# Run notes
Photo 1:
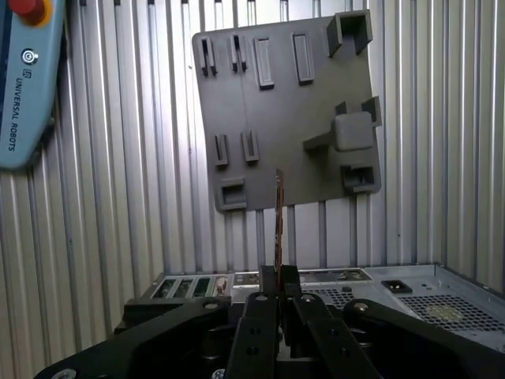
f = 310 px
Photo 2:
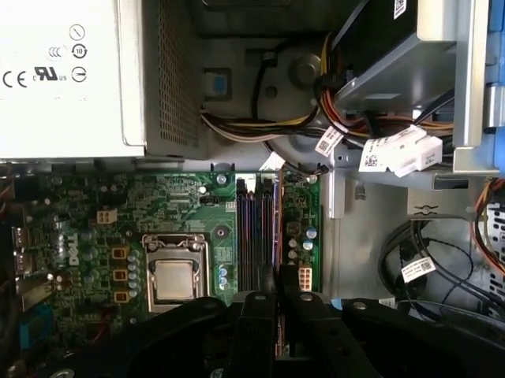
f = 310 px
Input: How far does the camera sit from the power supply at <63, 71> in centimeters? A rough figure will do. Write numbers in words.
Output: Ten centimetres
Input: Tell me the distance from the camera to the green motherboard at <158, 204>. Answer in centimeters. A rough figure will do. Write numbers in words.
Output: Twenty-five centimetres
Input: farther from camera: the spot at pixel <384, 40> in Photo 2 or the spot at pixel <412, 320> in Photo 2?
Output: The spot at pixel <384, 40> in Photo 2
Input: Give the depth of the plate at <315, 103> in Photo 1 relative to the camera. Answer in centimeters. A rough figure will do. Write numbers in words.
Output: Thirty-seven centimetres
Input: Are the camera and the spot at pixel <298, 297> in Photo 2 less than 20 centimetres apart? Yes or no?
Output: Yes
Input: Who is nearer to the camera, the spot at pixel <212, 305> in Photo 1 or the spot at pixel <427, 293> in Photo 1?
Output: The spot at pixel <212, 305> in Photo 1
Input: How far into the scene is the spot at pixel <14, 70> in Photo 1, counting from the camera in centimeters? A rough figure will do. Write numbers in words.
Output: Thirty-three centimetres
